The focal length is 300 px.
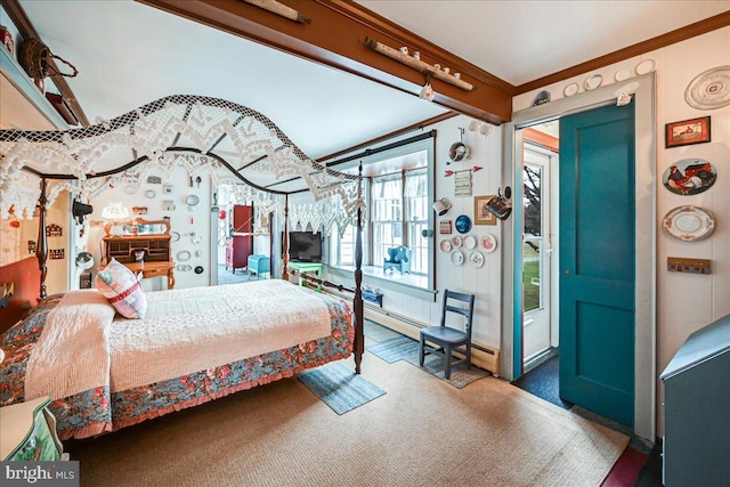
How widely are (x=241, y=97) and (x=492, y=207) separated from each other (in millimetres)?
2436

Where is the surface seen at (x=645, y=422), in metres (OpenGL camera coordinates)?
(1.79, -1.14, -1.90)

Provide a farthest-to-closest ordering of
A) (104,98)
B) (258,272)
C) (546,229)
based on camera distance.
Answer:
1. (258,272)
2. (546,229)
3. (104,98)

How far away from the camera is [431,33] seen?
1782 millimetres

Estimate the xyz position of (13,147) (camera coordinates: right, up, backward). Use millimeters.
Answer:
(-1869, 509, -1583)

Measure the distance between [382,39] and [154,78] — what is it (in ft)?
6.16

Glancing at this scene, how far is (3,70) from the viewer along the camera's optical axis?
125 cm

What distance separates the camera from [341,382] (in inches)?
101

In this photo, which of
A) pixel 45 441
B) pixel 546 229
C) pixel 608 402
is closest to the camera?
pixel 45 441

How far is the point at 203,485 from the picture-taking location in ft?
5.10

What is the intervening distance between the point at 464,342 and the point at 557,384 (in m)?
0.84

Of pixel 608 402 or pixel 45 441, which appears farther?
pixel 608 402

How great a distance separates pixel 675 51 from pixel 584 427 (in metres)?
2.44

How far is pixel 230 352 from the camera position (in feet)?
6.66

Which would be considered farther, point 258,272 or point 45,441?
point 258,272

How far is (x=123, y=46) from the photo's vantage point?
1916mm

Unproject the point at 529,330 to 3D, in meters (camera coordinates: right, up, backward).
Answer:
(1.73, -0.91, -3.13)

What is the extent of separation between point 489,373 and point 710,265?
1.69 metres

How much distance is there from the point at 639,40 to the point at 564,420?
2550mm

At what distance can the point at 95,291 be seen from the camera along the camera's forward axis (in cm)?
241

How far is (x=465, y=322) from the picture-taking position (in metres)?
3.00

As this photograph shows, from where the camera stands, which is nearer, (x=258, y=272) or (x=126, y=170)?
(x=126, y=170)

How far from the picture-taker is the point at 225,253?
319 inches
